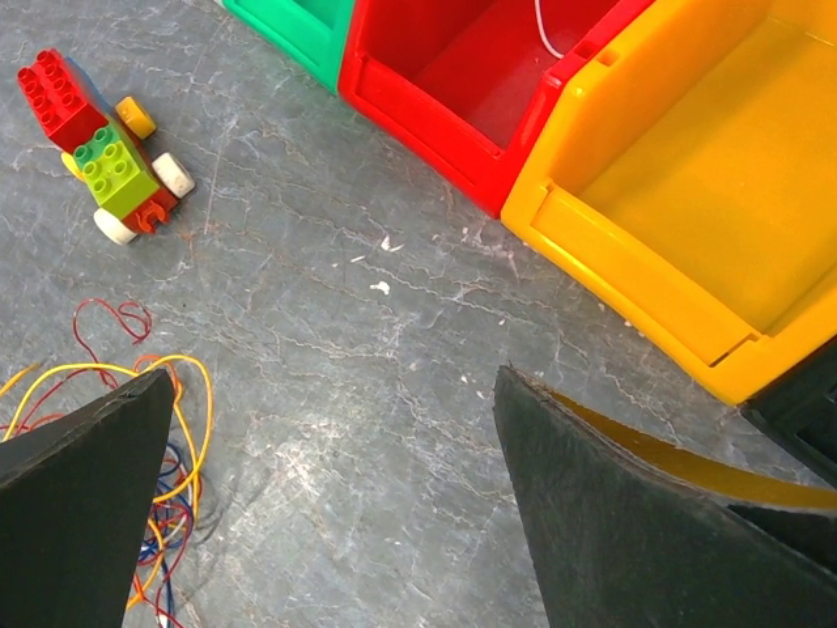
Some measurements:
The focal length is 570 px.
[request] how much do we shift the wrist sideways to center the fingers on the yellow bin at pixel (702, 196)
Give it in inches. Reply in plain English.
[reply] For the yellow bin: 6.7 in to the right.
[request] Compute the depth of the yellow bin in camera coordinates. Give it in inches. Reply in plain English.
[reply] 10.2 in from the camera.
